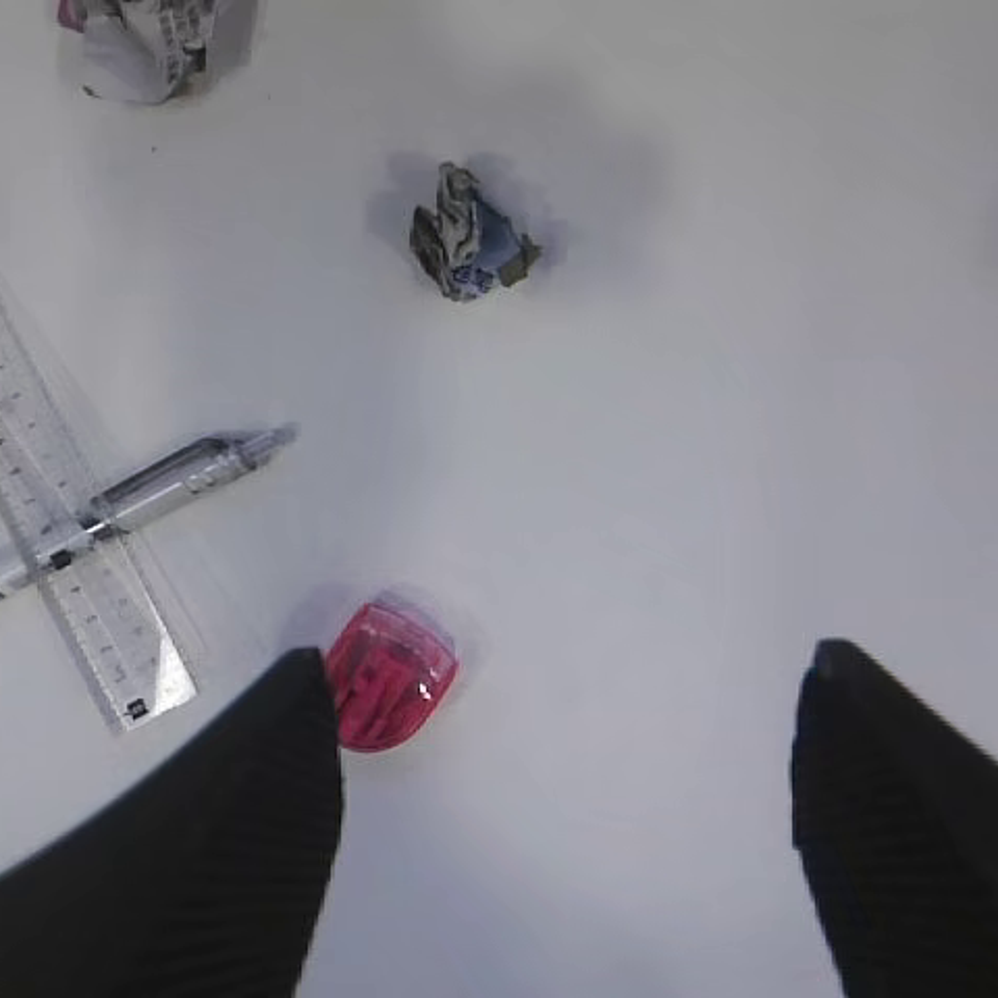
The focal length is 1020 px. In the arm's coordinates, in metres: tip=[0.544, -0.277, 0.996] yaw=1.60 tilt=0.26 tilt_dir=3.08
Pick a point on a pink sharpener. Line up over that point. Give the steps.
Pink sharpener: at (391, 674)
Where the gripper would land: (532, 433)
Gap right in the image: about -0.043 m
Gap up in the image: about -0.072 m
Image right, in the arm's axes = (cos(yaw), sin(yaw)) = (cos(1.60), sin(1.60)) = (-0.029, 1.000)
Image up, in the arm's axes = (-sin(yaw), cos(yaw)) = (-1.000, -0.029)
Move = gap right * image right + gap up * image up = -0.043 * (-0.029, 1.000) + (-0.072) * (-1.000, -0.029) = (0.073, -0.041) m
Goal = tip + move = (0.544, -0.277) + (0.073, -0.041) = (0.617, -0.318) m
Length of the move = sqrt(0.073^2 + (-0.041)^2) = 0.084 m
Lined up before the move (within 0.02 m)? 0.084 >= 0.02, so no
